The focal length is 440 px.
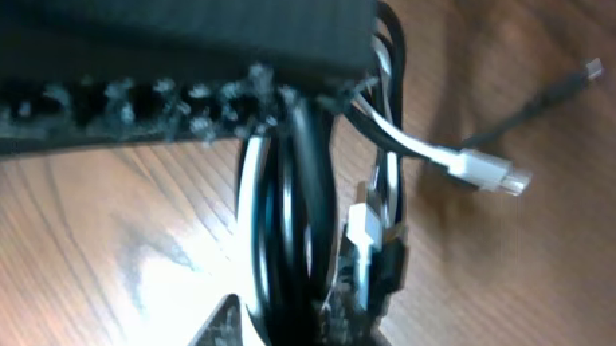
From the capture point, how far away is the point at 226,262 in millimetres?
247

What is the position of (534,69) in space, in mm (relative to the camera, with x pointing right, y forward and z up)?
(104, 210, 48)

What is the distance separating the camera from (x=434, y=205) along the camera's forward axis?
21.6 centimetres

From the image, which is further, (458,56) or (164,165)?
(164,165)

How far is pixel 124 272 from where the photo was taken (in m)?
0.268

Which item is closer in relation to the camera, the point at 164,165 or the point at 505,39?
the point at 505,39

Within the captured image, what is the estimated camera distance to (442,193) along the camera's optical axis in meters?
0.216

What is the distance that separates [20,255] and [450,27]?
31.6 centimetres

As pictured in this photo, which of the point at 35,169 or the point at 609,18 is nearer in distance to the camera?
the point at 609,18

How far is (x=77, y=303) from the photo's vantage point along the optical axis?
0.910 ft

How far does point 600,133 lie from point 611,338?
87 millimetres

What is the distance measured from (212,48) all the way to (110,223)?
26.3 cm

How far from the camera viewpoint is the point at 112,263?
27.1 centimetres

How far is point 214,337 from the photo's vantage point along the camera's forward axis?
0.072 m

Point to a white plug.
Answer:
(491,173)

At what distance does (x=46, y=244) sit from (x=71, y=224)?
2.8cm

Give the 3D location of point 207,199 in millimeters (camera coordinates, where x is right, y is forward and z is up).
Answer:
(-60, 254, -16)

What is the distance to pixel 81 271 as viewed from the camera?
0.279m
